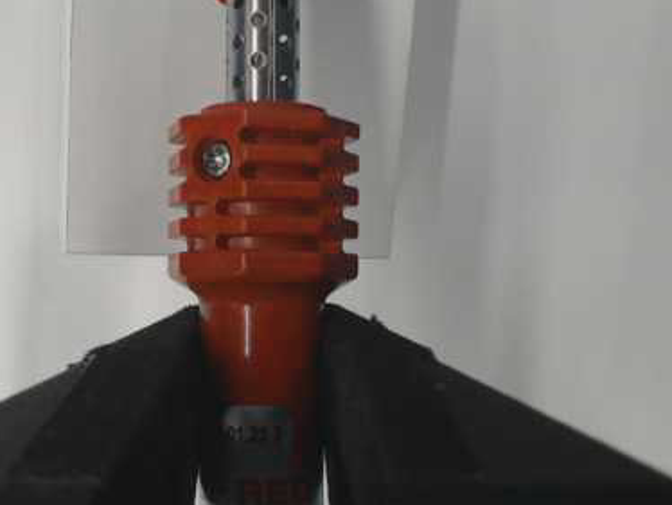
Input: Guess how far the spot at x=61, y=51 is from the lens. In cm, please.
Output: 19.4
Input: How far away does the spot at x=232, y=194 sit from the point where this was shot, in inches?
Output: 5.7
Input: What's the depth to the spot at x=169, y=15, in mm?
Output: 183
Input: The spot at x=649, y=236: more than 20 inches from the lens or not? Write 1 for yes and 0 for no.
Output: 0
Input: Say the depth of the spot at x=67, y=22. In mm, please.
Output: 193
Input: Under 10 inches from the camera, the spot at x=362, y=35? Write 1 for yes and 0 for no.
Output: 1
